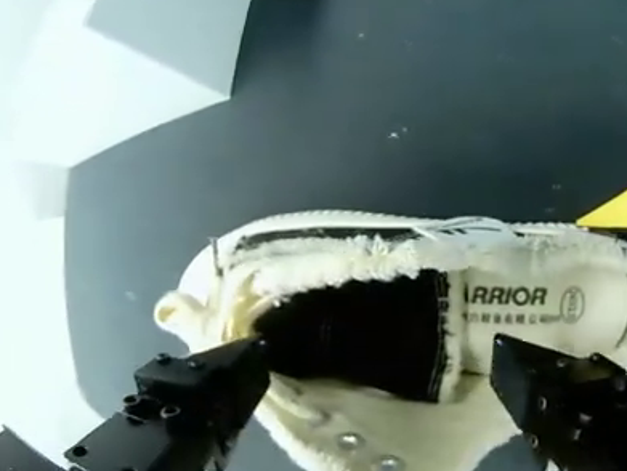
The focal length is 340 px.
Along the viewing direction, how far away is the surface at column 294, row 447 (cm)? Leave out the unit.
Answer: 10.6
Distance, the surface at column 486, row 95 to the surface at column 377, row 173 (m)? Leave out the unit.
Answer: 0.079
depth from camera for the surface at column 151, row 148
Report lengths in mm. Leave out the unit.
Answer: 305
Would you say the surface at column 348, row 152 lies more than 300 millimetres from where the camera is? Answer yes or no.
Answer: no
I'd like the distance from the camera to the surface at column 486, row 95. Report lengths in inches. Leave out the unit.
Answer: 6.3
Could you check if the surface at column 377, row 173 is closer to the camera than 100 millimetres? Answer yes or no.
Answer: no
